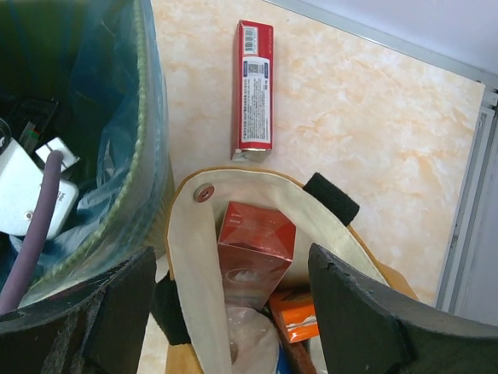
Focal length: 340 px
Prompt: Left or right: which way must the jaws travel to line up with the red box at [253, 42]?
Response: right

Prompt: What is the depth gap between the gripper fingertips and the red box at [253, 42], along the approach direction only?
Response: 14.6 in

